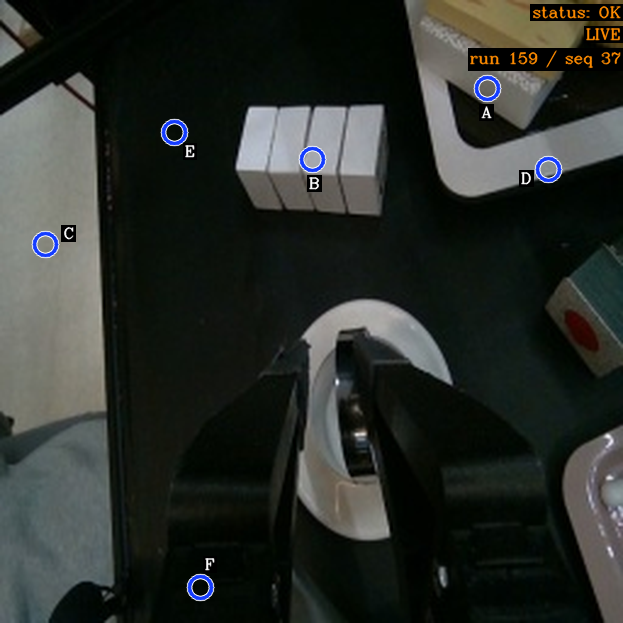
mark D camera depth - 0.198 m.
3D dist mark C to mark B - 1.776 m.
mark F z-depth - 0.066 m.
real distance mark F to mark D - 0.216 m.
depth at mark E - 0.341 m.
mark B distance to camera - 0.237 m.
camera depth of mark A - 0.209 m.
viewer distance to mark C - 1.602 m.
